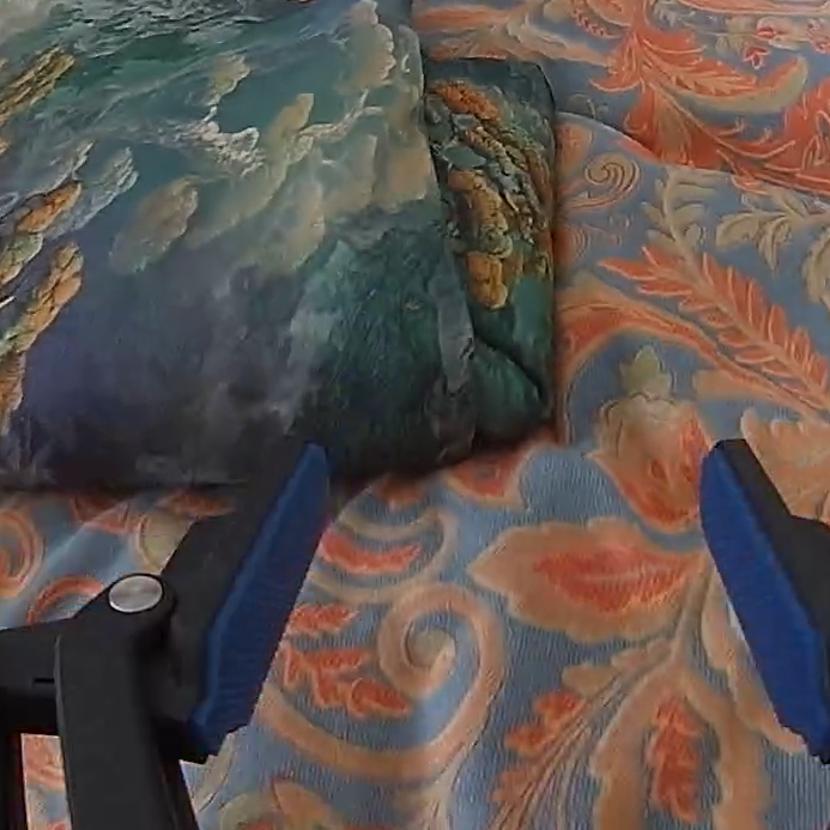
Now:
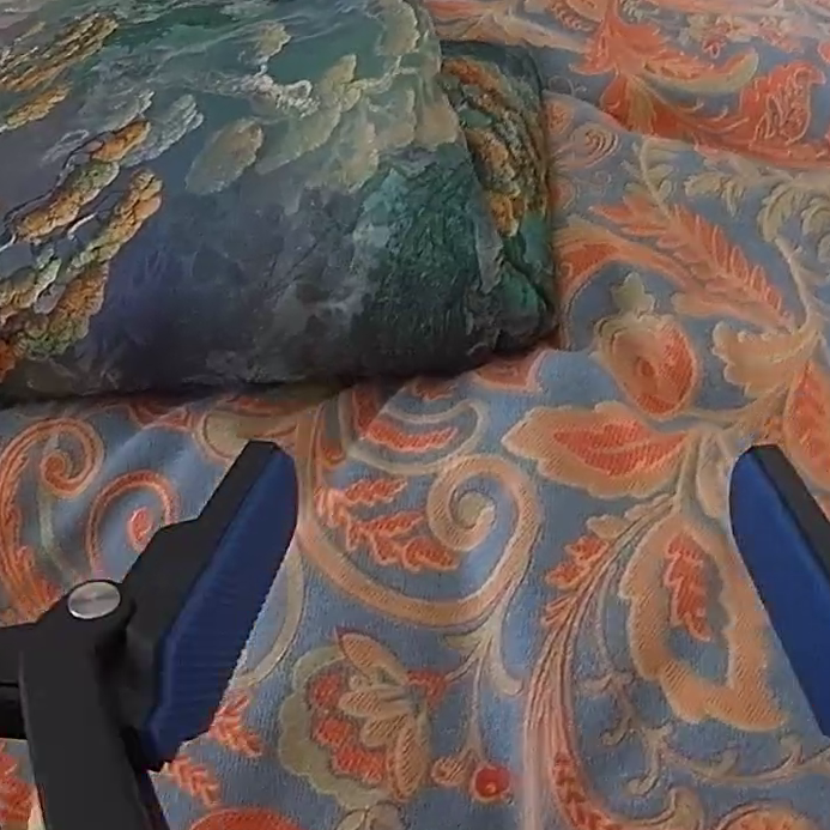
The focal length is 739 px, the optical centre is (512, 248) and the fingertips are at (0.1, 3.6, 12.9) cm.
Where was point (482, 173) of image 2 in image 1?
[466, 228]
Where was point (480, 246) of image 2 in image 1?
[444, 335]
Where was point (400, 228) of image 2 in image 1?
[346, 315]
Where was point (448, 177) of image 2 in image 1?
[411, 246]
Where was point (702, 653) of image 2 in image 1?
out of view
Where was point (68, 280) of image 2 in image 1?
out of view
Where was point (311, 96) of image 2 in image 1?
[258, 147]
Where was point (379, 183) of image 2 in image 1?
[323, 260]
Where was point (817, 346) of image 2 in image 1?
out of view
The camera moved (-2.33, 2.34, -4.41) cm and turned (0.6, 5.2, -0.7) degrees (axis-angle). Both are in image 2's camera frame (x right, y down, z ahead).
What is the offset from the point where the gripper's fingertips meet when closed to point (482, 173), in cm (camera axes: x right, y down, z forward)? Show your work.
In image 1: (466, 228)
Lens distortion: small
Without the rotation = (466, 228) rotated by (-0.6, -5.2, 0.7) degrees = (398, 235)
Shift in x = 398 − 482 = -84 px
Pixels from centre = 398 − 512 = -114 px
Depth = (focal length × move right − pixels from centre × move ahead) ÷ shift = (739 × (-2.33) − (-114) × (-4.41)) ÷ (-84) = (-1721.87 − 502.74) ÷ (-84) = -2224.61 ÷ (-84) = 26.5 cm
Right of the camera = (x − centre x) × depth ÷ focal length = (482 − 512) × 26.5 ÷ 739 = -1.1 cm
Down from the camera = (y − centre y) × depth ÷ focal length = (173 − 248) × 26.5 ÷ 739 = -2.7 cm
Offset = (right, down, depth) − fingertips = (-1.1, -2.7, 26.5) − (0.1, 3.6, 12.9) = (-1.2, -6.3, 13.6) cm
Would closing now pinch that exact spot? no
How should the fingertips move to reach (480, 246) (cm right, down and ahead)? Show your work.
In image 1: (444, 335)
Lens distortion: small
Without the rotation = (444, 335) rotated by (-0.6, -5.2, 0.7) degrees = (374, 343)
Shift in x = 374 − 480 = -106 px
Pixels from centre = 374 − 512 = -138 px
Depth = (focal length × move right − pixels from centre × move ahead) ÷ shift = (739 × (-2.33) − (-138) × (-4.41)) ÷ (-106) = (-1721.87 − 608.58) ÷ (-106) = -2330.45 ÷ (-106) = 22.0 cm
Right of the camera = (x − centre x) × depth ÷ focal length = (480 − 512) × 22.0 ÷ 739 = -1.0 cm
Down from the camera = (y − centre y) × depth ÷ focal length = (246 − 248) × 22.0 ÷ 739 = -0.1 cm
Offset = (right, down, depth) − fingertips = (-1.0, -0.1, 22.0) − (0.1, 3.6, 12.9) = (-1.1, -3.7, 9.1) cm
Would closing now pinch that exact spot? no
